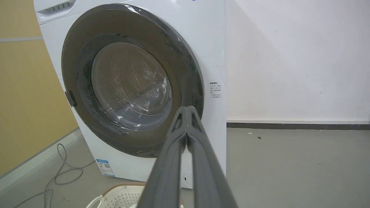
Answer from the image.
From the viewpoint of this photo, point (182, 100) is 40 cm away.
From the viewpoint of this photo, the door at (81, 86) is 48 cm away.
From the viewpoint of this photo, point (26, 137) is 82 cm away.
